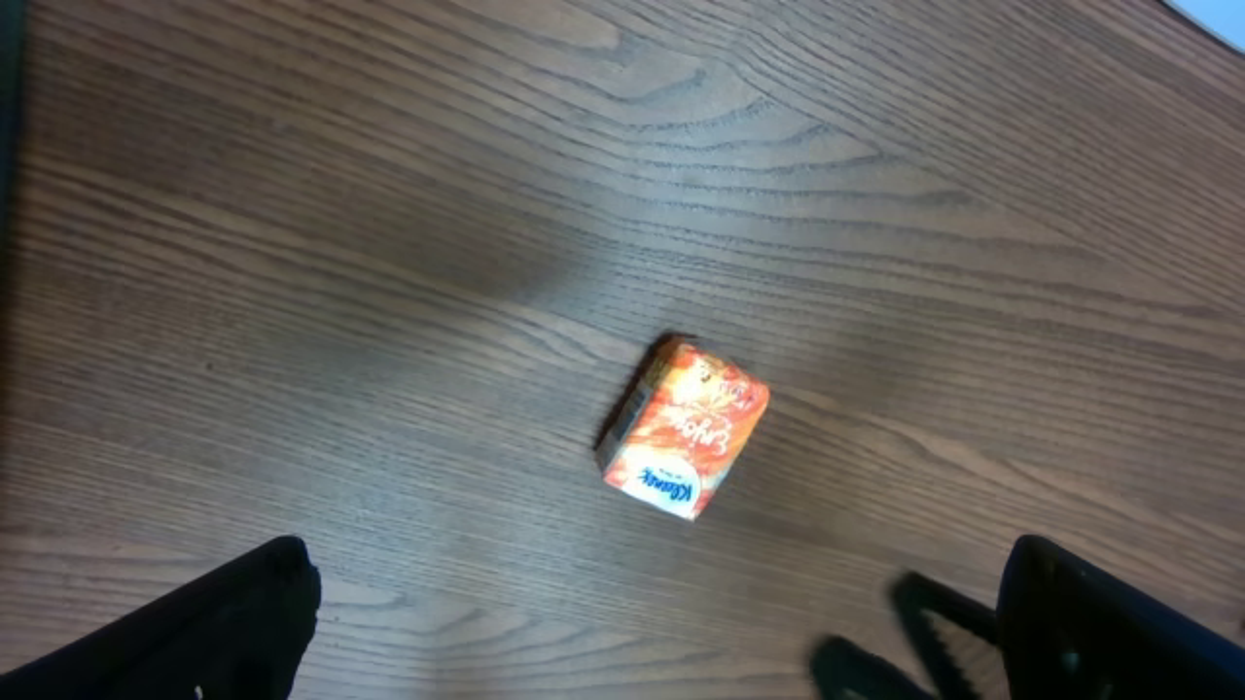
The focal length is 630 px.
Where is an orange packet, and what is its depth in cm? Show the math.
Position in the image: (675, 436)
Edges: (638, 499), (723, 360)
Size in pixels = sqrt((723 - 638)^2 + (499 - 360)^2) = 163 px
Actual size: about 7.6 cm
Distance = focal length * actual size / size in pixels = 630 * 7.6 / 163 = 29.4 cm
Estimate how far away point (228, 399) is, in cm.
27.4
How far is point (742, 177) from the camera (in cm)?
28.3
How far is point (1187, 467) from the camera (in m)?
0.390
